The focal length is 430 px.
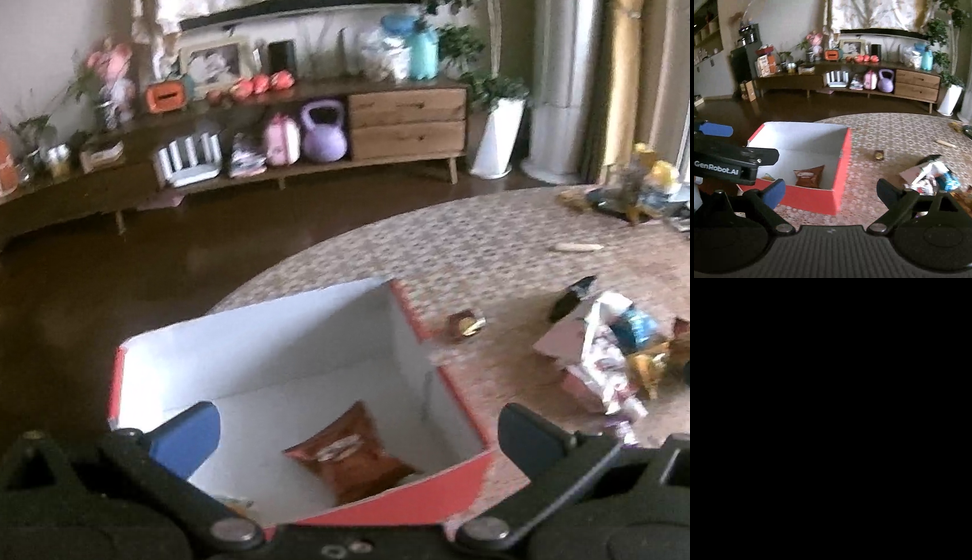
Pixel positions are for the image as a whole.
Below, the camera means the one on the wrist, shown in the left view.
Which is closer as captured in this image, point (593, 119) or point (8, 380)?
point (8, 380)

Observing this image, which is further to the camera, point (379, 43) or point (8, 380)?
point (379, 43)

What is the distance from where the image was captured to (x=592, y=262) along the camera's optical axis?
0.597 meters

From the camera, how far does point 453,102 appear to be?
1686mm

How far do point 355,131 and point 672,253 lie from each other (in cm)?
135.9

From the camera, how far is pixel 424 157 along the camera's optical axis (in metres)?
1.822

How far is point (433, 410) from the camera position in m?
0.365

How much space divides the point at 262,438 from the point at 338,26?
6.253ft

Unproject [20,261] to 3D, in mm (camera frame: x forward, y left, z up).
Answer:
(1795, 1720, 130)

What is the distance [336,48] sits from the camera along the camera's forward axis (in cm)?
182.1

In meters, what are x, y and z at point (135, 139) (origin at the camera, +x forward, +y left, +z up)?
(1.690, 0.934, 0.639)

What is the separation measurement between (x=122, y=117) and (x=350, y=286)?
181.7cm

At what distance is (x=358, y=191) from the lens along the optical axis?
192.1 cm

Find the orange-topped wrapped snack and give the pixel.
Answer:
[234,503]

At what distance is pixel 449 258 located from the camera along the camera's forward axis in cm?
62.5

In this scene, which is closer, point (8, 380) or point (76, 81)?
point (8, 380)

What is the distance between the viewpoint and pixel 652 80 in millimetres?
1378

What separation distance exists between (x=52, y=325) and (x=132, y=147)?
848 millimetres
